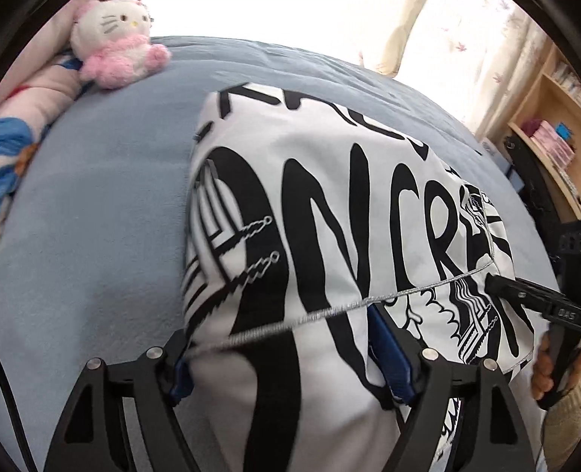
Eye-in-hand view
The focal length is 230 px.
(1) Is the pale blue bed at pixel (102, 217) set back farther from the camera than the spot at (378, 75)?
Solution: nope
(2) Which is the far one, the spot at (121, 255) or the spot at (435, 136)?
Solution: the spot at (435, 136)
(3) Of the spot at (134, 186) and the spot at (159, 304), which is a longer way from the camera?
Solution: the spot at (134, 186)
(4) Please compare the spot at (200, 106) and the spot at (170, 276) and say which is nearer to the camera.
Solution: the spot at (170, 276)
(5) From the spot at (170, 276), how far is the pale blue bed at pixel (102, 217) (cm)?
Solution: 7.4 centimeters
